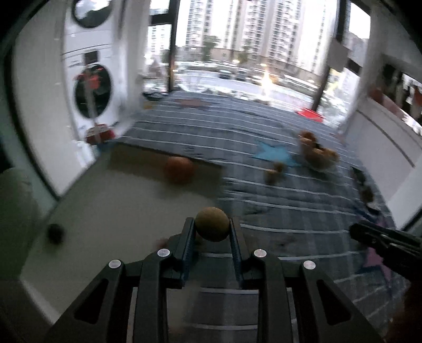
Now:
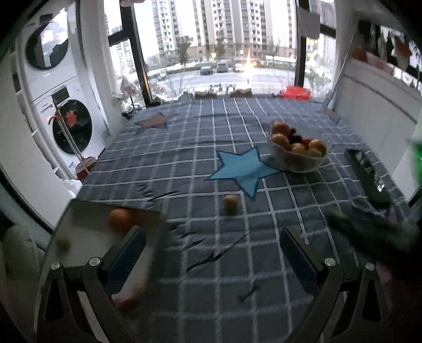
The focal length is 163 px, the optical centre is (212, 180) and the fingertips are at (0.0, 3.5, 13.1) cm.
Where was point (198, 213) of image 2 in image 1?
[244, 177]
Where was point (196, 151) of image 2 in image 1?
[236, 135]
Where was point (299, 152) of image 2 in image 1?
[322, 153]
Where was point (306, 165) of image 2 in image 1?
[322, 166]
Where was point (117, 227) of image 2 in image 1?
[177, 170]
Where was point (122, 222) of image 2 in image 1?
[182, 168]
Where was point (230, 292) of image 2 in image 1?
[275, 239]
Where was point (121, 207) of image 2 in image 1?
[182, 156]
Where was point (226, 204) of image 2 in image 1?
[267, 176]
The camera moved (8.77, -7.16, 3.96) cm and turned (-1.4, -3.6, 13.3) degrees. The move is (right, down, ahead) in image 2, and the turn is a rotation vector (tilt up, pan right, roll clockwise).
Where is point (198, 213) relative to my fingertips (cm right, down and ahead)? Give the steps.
Match in image 1: (244, 177)
Lens distortion: small
With the camera's turn undone = (244, 177) rotated by (1.4, 3.6, -13.3) degrees = (253, 164)
Parallax in x = 253 - 198 = 55 px
Pixels from centre = 253 - 212 = 41 px
Depth = (focal length * move right - pixels from centre * move ahead) / parallax = (163 * 8.77 - 41 * 3.96) / 55 = (1429.51 - 162.36) / 55 = 1267.15 / 55 = 23.0 cm
Right of the camera = (x - centre x) * depth / focal length = (198 - 212) * 23.0 / 163 = -2.0 cm
Down from the camera = (y - centre y) * depth / focal length = (213 - 180) * 23.0 / 163 = 4.7 cm
Offset = (right, down, depth) - fingertips = (-2.0, 4.7, 23.0) - (0.0, 3.5, 13.1) = (-2.0, 1.2, 9.9) cm
Between the fingers? no
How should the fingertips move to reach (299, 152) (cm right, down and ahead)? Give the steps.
Match in image 1: (322, 153)
Lens distortion: too large to triangulate
Estimated depth ~ 23.6 cm
Right of the camera ~ 14.2 cm
Down from the camera ~ -4.5 cm
Offset = (right, down, depth) - fingertips = (14.2, -4.5, 23.6) - (0.0, 3.5, 13.1) = (14.2, -8.0, 10.5) cm
Between the fingers? no
